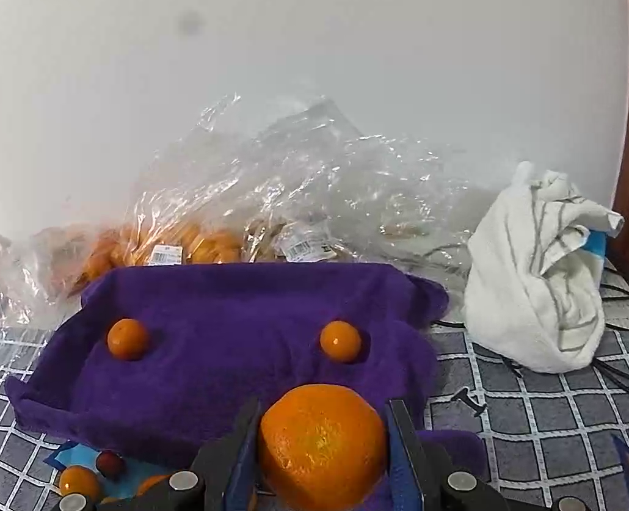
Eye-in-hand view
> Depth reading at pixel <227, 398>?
28.0 centimeters
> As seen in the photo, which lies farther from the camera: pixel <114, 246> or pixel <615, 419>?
Pixel <114, 246>
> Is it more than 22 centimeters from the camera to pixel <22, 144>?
Yes
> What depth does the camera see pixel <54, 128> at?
47.3 centimeters
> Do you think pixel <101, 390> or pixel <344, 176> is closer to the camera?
Pixel <101, 390>
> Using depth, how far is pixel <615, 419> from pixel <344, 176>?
36.3 centimeters
